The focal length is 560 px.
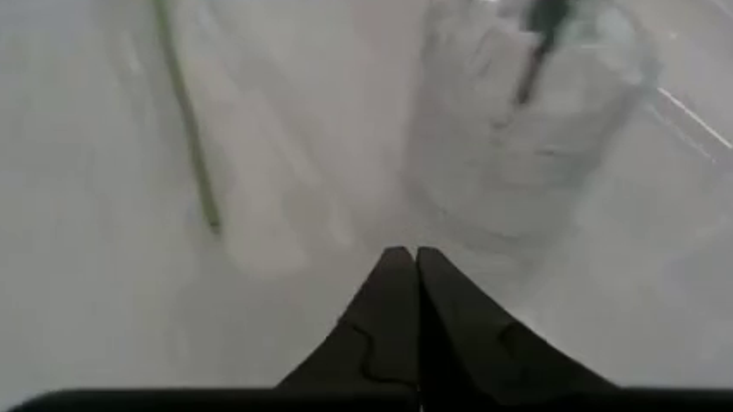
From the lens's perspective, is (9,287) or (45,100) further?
(45,100)

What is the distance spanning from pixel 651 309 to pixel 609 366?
0.03 m

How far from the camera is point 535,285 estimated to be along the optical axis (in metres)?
0.20

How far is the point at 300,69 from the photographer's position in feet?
0.85

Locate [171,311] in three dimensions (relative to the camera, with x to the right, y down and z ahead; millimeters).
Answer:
(-65, 35, 185)

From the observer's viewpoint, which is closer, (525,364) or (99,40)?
(525,364)

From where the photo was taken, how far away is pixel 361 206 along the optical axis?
0.709 feet

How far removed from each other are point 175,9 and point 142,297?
0.16 meters

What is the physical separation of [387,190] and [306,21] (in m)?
0.11

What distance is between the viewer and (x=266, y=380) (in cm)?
17.4

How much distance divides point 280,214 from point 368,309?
13.8cm

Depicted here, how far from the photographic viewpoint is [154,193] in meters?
0.21

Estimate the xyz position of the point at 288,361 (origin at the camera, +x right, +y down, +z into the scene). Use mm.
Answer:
(-25, 49, 178)

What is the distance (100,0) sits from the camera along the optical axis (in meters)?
0.28

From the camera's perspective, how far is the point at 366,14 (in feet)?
0.94

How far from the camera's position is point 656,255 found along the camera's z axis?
0.695 feet
